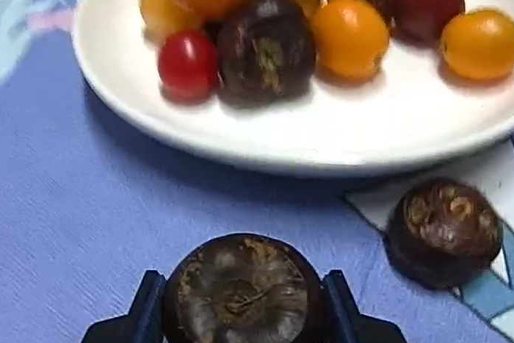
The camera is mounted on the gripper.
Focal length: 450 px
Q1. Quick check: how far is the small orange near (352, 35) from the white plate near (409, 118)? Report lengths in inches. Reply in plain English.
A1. 1.7 in or so.

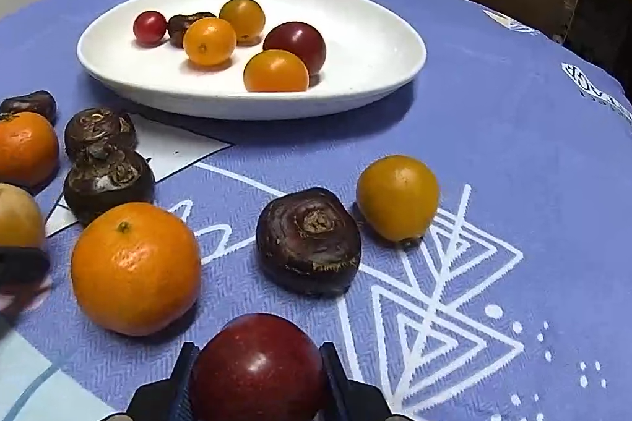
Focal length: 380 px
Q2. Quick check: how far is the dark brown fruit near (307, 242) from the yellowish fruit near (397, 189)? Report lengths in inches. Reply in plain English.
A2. 1.7 in or so.

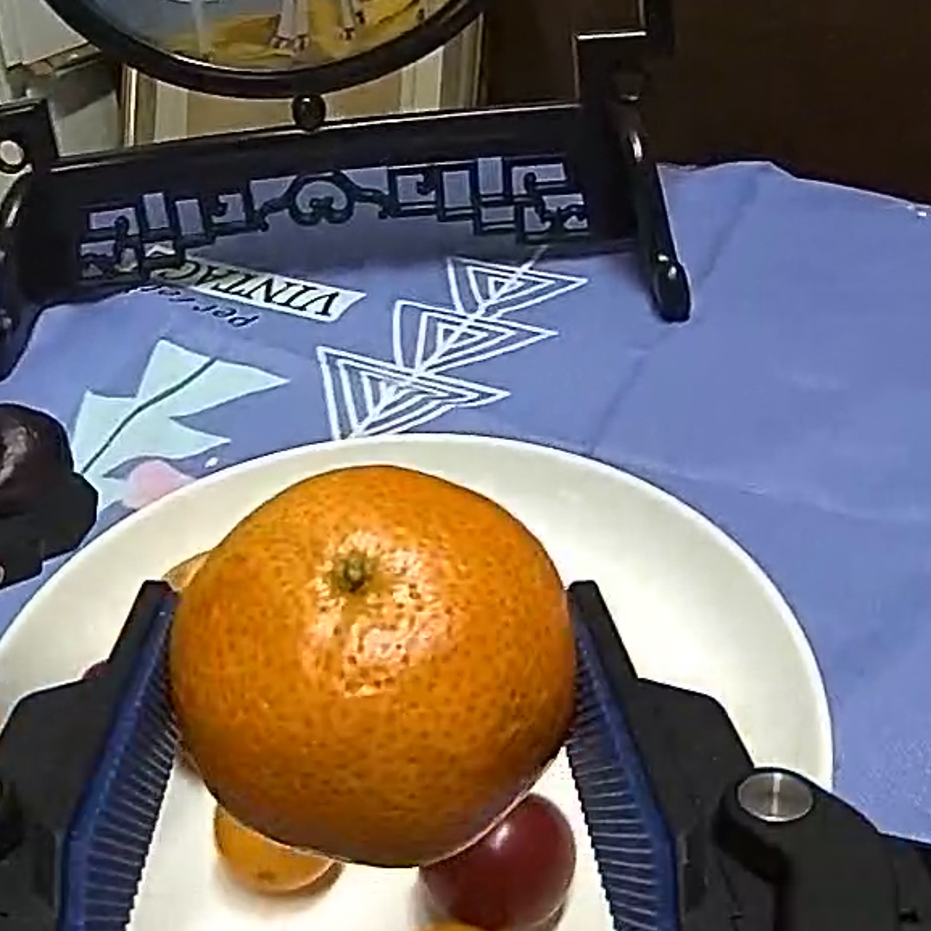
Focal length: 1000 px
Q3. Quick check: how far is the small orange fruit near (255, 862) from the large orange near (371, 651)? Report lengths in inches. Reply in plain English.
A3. 7.0 in or so.

